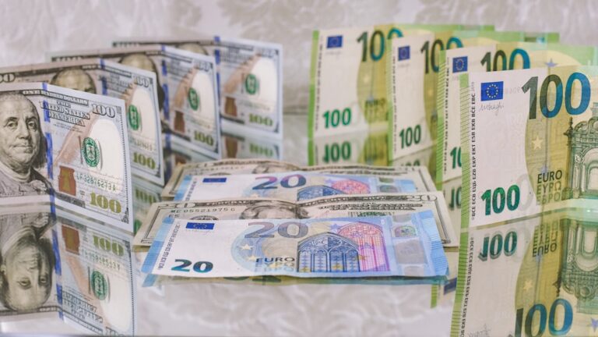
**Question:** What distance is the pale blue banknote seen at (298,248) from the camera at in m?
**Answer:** ~0.516m

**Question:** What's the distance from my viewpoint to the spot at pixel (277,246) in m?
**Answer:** ~0.517m

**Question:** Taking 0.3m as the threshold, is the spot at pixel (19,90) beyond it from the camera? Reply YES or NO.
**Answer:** YES

